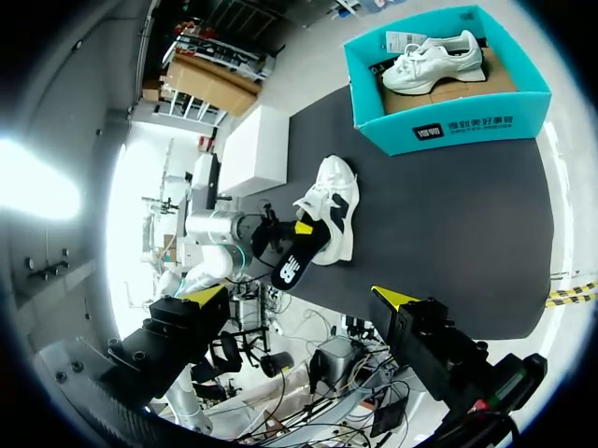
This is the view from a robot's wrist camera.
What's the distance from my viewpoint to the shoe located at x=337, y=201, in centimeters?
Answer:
47.3 centimeters
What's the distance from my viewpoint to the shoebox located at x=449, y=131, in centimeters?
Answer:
25.9 centimeters
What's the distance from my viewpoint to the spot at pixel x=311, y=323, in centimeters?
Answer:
159.0 centimeters
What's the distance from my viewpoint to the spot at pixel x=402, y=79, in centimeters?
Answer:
33.1 centimeters
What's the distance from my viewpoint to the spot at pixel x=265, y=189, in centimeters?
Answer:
82.4 centimeters
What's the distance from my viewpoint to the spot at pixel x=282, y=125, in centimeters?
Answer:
72.8 centimeters
